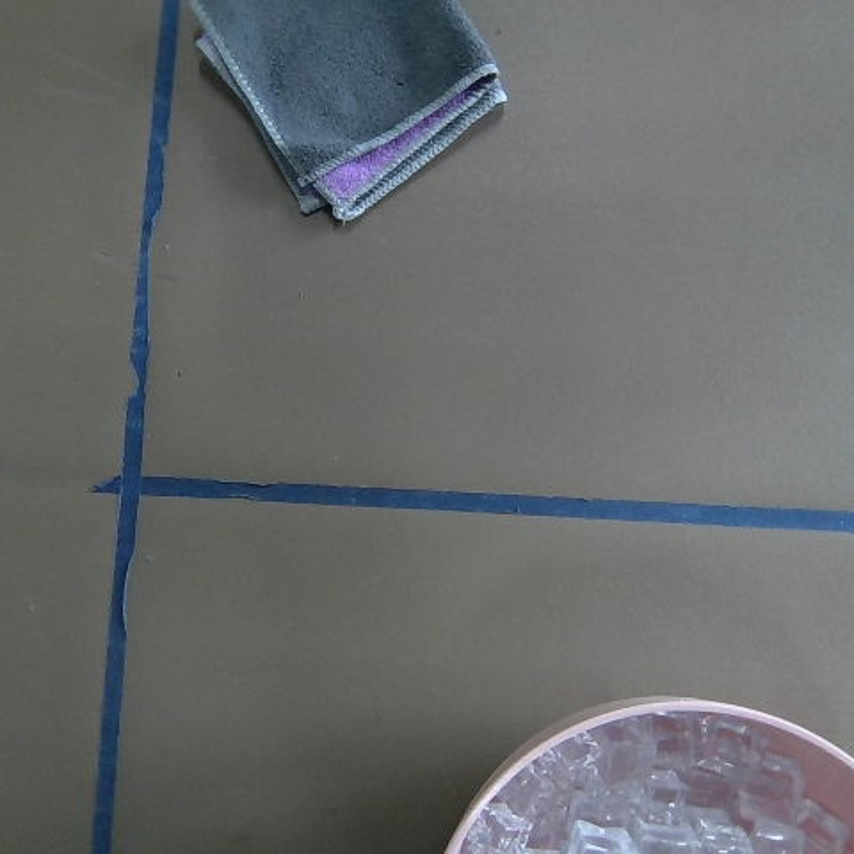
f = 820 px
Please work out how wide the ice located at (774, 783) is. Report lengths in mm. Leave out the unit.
25
